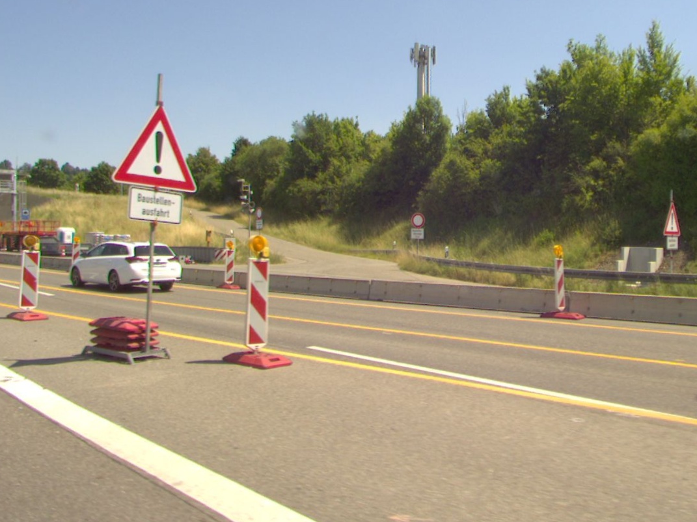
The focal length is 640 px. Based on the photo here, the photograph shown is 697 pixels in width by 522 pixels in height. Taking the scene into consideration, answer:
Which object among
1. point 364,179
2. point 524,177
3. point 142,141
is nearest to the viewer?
point 142,141

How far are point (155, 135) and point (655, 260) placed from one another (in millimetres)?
20467

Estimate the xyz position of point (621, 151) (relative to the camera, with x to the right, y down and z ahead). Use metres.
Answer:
(13.21, -5.08, 29.27)

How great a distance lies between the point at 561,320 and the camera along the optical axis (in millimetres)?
13285

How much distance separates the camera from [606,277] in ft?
67.9

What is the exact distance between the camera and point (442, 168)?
156 feet

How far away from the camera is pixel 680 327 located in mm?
12011

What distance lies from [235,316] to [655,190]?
66.2 ft

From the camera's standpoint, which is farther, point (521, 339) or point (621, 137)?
point (621, 137)

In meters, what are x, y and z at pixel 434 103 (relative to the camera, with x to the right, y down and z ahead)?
(7.18, -12.61, 52.40)

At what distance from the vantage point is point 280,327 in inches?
465

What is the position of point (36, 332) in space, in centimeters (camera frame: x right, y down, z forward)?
(-495, 109, 1122)

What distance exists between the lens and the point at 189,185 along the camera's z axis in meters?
8.87

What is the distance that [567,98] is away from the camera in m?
34.9

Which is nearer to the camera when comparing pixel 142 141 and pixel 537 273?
pixel 142 141

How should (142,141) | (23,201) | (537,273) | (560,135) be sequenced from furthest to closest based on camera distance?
(23,201)
(560,135)
(537,273)
(142,141)

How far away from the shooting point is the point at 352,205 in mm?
60500

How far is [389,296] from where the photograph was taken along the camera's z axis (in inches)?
690

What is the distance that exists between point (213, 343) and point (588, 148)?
1101 inches

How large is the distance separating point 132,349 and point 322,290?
11078 mm

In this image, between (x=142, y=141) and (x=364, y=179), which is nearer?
(x=142, y=141)

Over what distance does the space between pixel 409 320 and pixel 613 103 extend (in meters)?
24.3

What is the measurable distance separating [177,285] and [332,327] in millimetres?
9917
